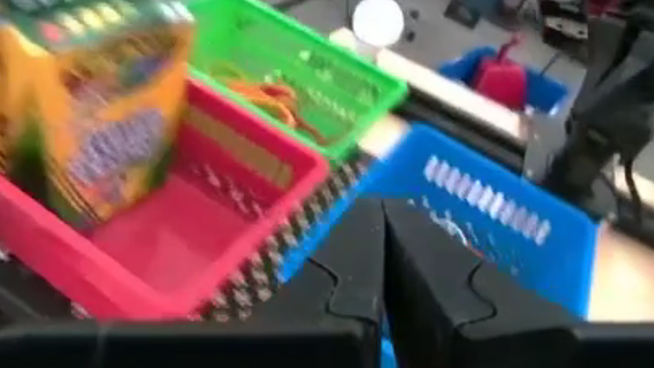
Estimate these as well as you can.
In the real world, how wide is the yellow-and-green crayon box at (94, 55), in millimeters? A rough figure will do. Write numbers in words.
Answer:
Seventy-seven millimetres
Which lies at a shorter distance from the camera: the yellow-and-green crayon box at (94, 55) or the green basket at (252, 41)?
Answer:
The yellow-and-green crayon box
